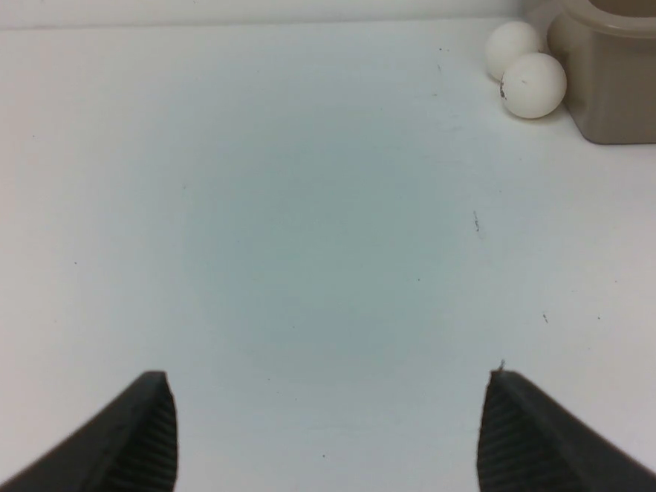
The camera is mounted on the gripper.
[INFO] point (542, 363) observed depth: 0.29 meters
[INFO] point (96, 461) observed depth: 0.08 meters
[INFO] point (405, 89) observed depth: 0.47 meters
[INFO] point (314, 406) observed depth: 0.27 meters
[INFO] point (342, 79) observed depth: 0.48 meters
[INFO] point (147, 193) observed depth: 0.38 meters
